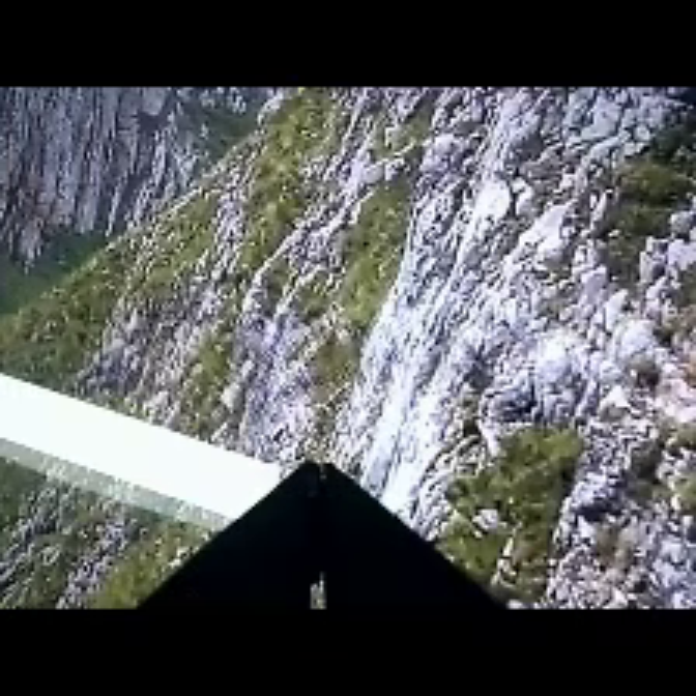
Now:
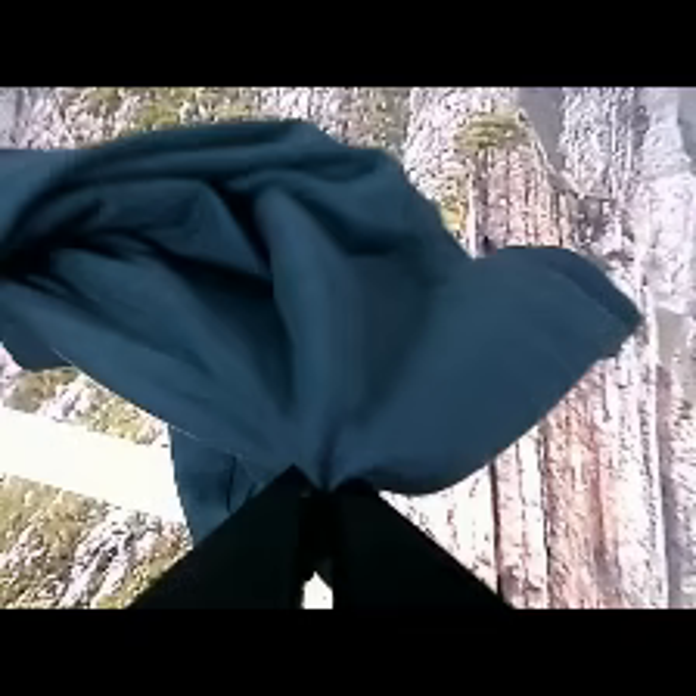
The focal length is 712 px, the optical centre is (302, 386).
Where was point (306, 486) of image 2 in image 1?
on the gripper
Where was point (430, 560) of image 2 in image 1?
on the gripper
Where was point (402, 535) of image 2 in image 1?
on the gripper
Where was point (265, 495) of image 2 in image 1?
on the gripper
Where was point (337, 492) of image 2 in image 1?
on the gripper
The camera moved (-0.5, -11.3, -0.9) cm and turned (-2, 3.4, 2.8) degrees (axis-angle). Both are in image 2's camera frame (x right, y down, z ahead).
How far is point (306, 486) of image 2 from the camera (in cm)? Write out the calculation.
Same point in image 1: it moves with the camera, so can't triangulate
Estimated depth ≈ 15.0 cm
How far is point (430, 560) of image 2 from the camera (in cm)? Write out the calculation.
Same point in image 1: it moves with the camera, so can't triangulate
Estimated depth ≈ 11.4 cm
